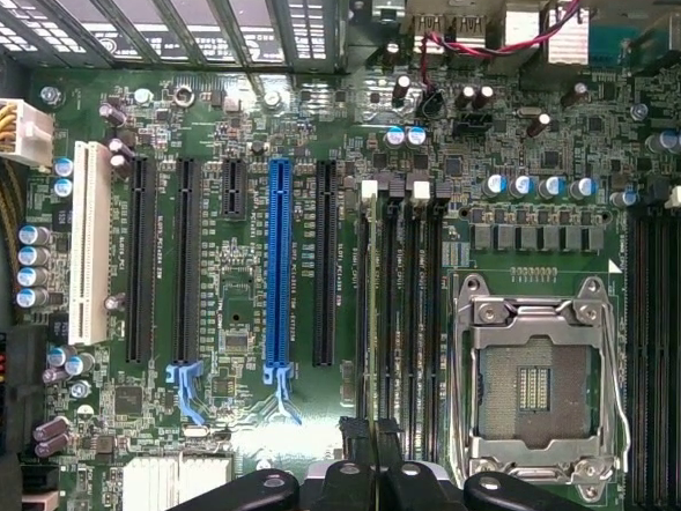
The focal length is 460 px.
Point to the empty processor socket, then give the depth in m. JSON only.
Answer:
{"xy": [538, 378], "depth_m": 0.203}

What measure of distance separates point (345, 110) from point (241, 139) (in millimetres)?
49

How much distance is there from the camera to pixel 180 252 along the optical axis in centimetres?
20.5

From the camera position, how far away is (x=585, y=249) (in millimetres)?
205

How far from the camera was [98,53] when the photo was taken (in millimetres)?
197

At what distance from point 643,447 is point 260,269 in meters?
0.193

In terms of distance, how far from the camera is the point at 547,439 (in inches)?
7.93

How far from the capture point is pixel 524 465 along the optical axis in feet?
0.653

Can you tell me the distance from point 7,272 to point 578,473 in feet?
0.886

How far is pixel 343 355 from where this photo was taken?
20.5cm

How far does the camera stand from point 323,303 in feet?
0.669

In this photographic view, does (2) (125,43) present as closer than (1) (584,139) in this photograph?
Yes

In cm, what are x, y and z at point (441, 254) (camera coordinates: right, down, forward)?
(4.5, 0.0, 20.5)

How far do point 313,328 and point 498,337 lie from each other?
0.082m

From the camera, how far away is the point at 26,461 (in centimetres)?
20.0

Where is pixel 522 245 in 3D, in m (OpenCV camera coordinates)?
(0.082, -0.004, 0.204)
